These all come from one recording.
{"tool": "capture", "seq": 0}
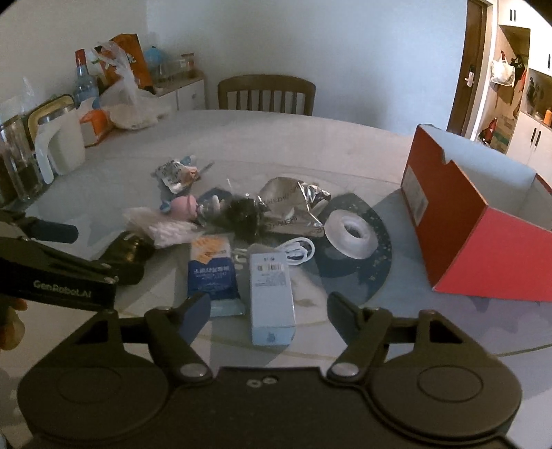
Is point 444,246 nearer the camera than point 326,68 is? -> yes
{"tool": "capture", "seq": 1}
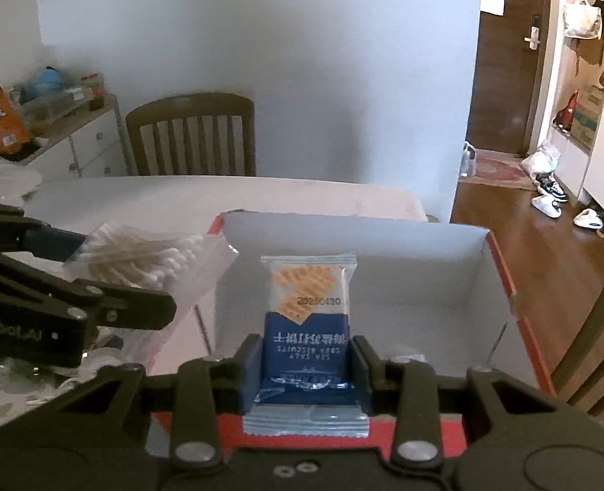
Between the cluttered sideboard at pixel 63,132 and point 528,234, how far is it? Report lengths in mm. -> Just about 2109 mm.
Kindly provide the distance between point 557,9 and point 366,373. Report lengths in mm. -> Straight line: 2823 mm.
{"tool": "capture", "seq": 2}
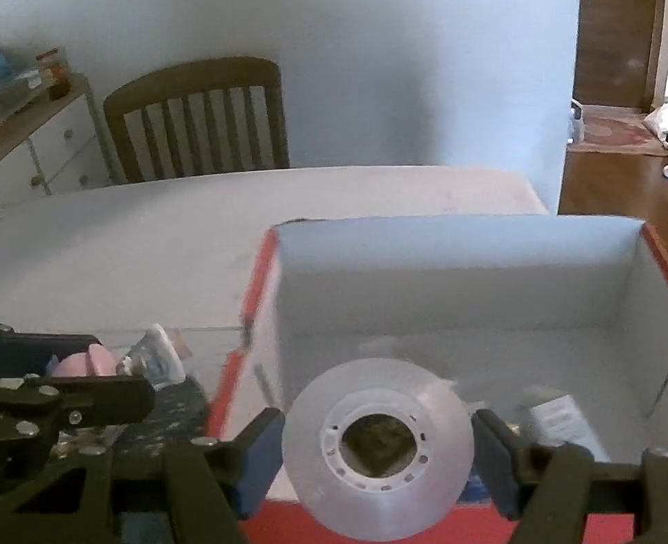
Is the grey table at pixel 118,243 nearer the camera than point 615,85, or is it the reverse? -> I'd say the grey table at pixel 118,243.
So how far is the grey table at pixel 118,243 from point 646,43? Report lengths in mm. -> Best guess: 2815 mm.
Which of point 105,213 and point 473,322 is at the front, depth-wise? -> Pretty sure it's point 473,322.
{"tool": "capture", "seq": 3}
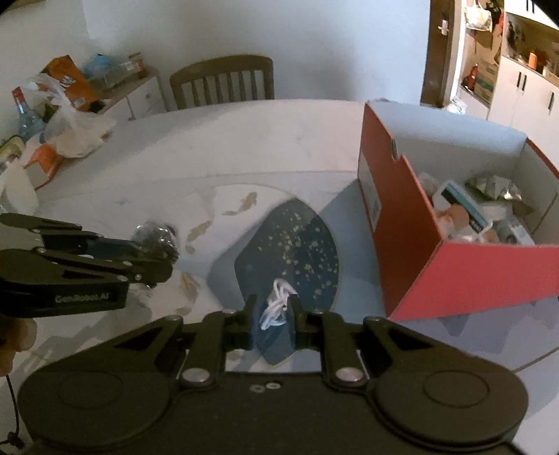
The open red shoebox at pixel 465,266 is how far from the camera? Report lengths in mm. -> Looks like 131 mm.
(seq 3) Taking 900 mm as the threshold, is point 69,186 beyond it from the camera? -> no
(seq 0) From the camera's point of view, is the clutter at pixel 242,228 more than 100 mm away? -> yes
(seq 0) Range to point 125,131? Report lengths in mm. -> Approximately 552 mm.
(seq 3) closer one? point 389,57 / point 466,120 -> Point 466,120 is closest.
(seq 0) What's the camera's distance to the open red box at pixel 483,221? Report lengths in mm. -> I'd say 150 mm.
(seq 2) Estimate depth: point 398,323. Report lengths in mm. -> Looks like 384 mm.
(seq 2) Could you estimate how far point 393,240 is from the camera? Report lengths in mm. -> Maybe 349 mm.
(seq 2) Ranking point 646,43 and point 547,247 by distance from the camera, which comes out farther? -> Point 646,43 is further away.
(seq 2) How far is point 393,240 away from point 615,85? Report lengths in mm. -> About 2735 mm, straight-line.
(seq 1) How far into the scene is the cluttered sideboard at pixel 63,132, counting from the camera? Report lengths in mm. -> Somewhere near 964 mm.
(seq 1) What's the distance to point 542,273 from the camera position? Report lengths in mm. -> The camera is 1473 mm from point 542,273.
